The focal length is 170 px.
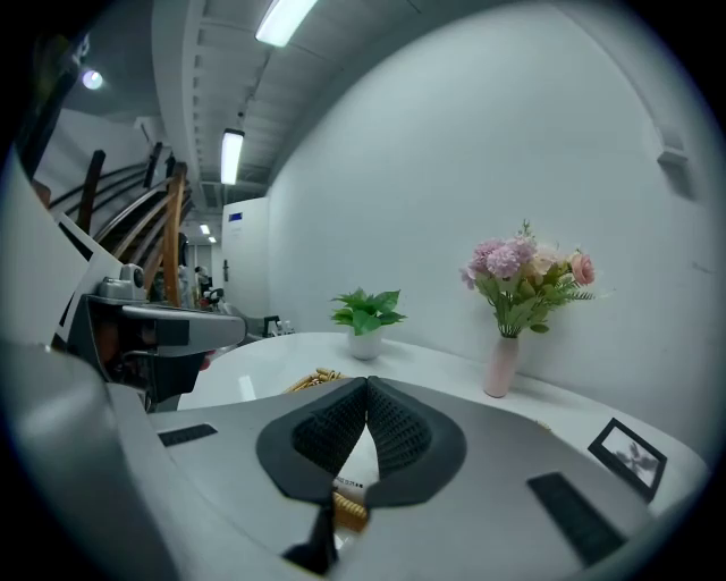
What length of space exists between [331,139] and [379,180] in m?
0.634

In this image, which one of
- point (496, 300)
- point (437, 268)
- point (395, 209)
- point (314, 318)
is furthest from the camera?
point (314, 318)

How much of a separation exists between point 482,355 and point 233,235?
314.6cm

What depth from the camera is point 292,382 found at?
1.119 ft

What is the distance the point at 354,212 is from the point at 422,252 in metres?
0.409

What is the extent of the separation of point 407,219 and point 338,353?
1.580 ft

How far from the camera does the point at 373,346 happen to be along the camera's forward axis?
44.6 centimetres

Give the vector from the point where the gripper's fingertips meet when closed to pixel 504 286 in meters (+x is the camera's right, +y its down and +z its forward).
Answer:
(0.232, -0.067, 0.131)

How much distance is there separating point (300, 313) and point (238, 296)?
1.708m

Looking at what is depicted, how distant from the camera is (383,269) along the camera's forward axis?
25.32 inches

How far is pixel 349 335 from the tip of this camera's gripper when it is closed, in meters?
0.350

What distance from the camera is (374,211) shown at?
0.649 m

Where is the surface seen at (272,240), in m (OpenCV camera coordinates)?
(-1.152, -0.675, 1.908)

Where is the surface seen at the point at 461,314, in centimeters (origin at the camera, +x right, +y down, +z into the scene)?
(26.4, 5.6, 44.2)

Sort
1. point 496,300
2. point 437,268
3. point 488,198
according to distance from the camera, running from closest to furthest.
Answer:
point 496,300 < point 488,198 < point 437,268

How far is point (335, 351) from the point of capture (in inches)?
19.58

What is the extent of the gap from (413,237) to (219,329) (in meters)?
0.545

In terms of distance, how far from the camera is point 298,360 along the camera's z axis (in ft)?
1.436

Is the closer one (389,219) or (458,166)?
(458,166)

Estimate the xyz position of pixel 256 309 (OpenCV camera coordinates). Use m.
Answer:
(-1.649, 0.217, 2.326)

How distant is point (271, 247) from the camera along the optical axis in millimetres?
1963

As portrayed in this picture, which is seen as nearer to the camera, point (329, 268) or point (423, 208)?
point (423, 208)

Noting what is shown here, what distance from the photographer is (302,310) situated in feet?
4.325

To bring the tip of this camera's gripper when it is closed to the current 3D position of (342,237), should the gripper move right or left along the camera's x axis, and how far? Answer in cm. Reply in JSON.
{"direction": "left", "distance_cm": 11.6}

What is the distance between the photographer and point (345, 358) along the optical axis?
464mm

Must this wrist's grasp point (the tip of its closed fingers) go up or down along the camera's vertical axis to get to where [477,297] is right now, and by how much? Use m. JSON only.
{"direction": "up", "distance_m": 0.045}

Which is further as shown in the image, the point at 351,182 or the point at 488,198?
the point at 351,182
